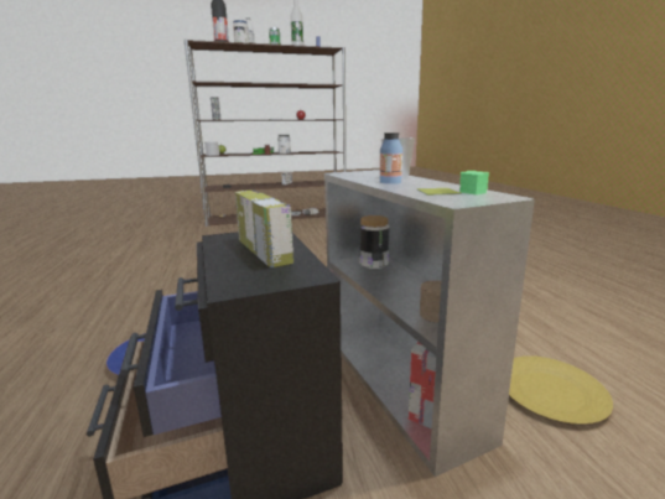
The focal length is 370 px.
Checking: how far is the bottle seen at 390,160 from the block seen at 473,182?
18.0 centimeters
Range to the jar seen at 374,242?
88.4 centimeters
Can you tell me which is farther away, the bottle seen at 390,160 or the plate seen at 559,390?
the plate
